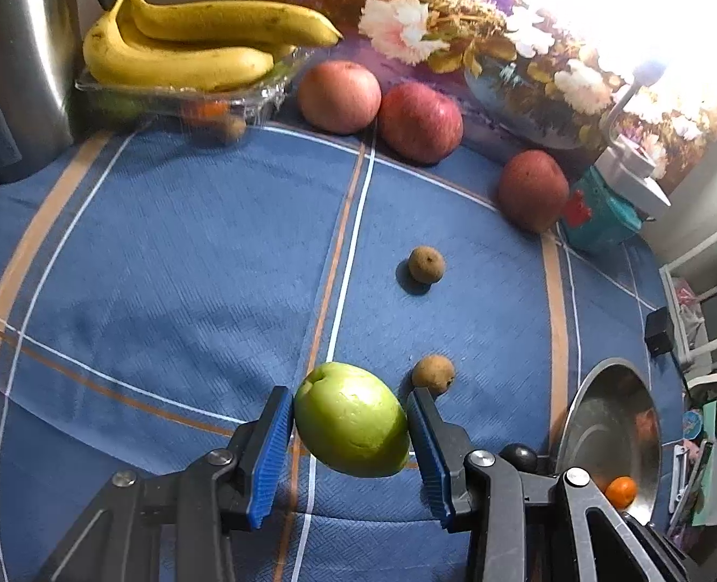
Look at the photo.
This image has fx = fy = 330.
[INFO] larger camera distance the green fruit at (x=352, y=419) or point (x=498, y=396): point (x=498, y=396)
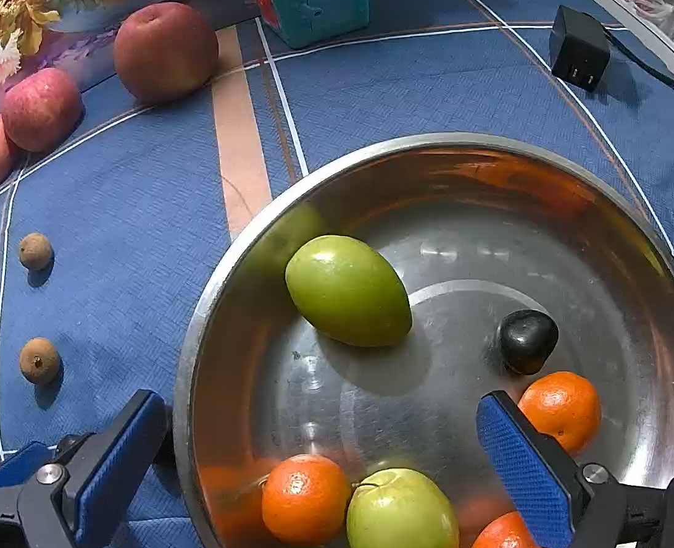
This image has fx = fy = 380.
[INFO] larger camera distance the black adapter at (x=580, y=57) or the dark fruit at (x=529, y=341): the black adapter
